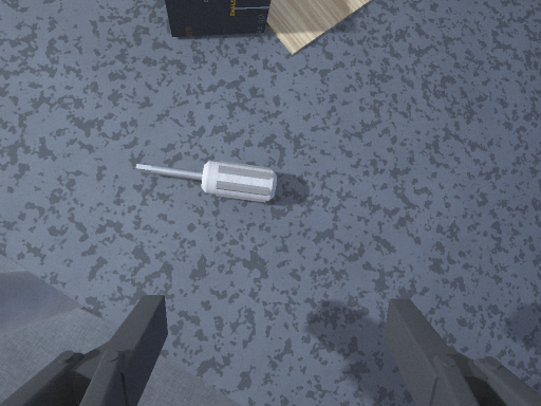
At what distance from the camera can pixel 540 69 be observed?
30.8 centimetres

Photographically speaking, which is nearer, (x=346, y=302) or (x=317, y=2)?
(x=346, y=302)

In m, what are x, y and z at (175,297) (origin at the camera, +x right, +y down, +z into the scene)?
(-0.064, 0.064, 0.222)

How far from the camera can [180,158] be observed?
0.784 feet

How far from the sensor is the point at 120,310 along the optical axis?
216 mm

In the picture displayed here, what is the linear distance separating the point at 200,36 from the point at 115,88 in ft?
0.252

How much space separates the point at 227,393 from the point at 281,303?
6.8 cm

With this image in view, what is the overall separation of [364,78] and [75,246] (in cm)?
25.4

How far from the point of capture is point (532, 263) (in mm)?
271

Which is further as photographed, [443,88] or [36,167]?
[443,88]

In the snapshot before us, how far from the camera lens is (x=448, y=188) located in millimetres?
270

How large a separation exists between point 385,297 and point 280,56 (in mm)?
207

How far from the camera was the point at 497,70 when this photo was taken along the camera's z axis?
0.299 meters

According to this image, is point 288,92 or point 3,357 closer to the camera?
point 288,92

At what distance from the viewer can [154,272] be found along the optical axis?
223 mm

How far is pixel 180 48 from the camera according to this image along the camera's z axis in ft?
0.831

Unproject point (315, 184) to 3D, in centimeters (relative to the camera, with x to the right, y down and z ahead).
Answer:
(3.5, -1.4, 25.2)
